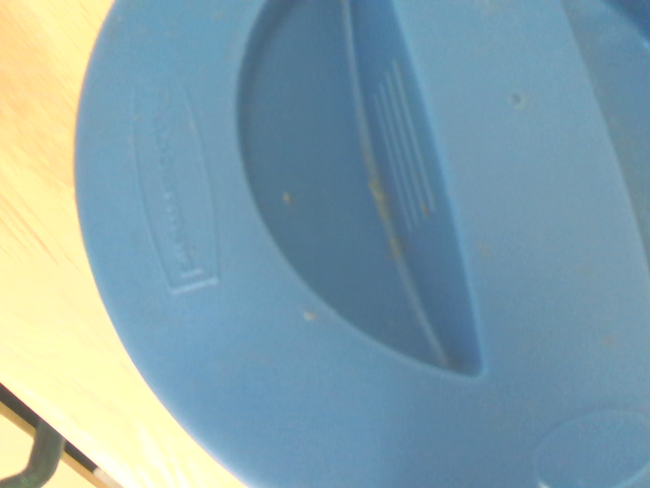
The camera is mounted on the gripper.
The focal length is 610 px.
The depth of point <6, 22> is 23.3 cm.
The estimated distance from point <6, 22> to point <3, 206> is 8.2 cm.
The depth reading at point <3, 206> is 27.5 cm.
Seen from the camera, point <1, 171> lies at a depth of 26.5 cm.
